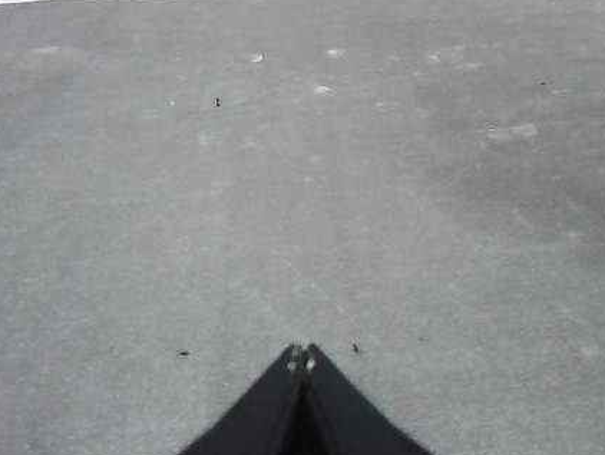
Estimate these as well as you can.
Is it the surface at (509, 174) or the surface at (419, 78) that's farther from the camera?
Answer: The surface at (419, 78)
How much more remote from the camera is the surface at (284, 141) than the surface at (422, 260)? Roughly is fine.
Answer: ~103 mm
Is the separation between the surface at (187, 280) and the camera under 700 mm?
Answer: Yes
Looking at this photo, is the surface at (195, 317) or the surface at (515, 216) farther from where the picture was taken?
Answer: The surface at (515, 216)
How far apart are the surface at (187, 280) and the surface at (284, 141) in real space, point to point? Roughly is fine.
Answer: ~141 mm
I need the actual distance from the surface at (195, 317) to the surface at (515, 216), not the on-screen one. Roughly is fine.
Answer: ~174 mm
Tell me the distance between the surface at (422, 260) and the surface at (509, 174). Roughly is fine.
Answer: ~97 mm
